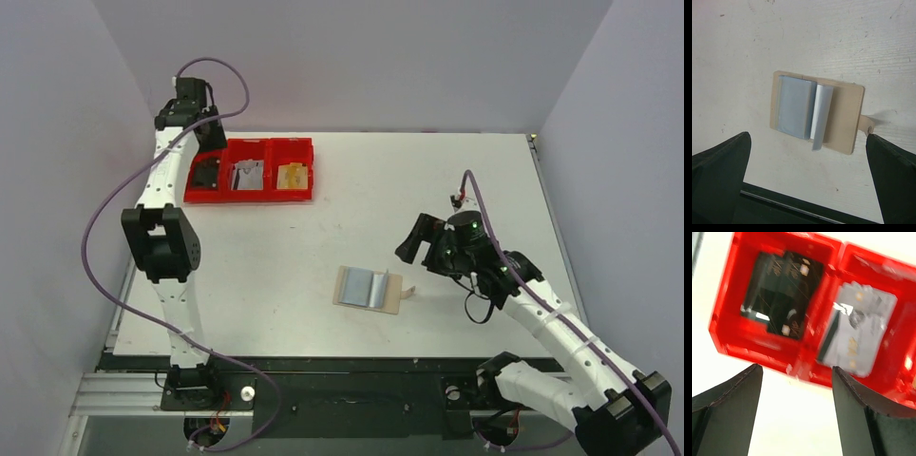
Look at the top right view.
the paler sheet at (821, 117) distance to camera: 31.3 centimeters
object length the paler sheet at (821, 117): 10.2 centimeters
the paler sheet at (821, 117) ↔ the flat tan rectangular card holder at (846, 117) distance: 3.8 centimeters
